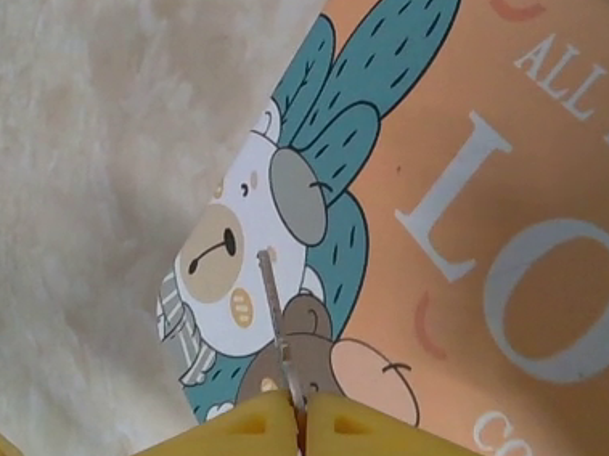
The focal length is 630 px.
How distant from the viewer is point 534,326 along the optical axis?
98 mm

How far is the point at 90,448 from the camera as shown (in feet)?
1.185

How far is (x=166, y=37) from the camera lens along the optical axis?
0.314 m

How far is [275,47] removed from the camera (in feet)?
0.831

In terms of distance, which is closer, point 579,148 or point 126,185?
point 579,148

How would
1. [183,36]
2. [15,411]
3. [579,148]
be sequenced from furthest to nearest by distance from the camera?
[15,411] → [183,36] → [579,148]

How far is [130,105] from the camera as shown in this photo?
0.339 metres

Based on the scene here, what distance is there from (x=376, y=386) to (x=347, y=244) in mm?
27

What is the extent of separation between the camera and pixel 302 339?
134 mm

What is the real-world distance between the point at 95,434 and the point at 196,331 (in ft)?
0.761

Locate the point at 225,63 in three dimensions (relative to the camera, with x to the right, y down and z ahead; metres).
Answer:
(-0.035, -0.074, 0.278)

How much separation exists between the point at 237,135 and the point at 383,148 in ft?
0.521

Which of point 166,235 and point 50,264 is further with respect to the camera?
point 50,264

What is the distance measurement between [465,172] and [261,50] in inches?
6.80

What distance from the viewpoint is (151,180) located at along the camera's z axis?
32.0cm

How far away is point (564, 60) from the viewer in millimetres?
94

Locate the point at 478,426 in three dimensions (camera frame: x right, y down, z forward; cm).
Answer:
(2.8, 3.2, 10.4)

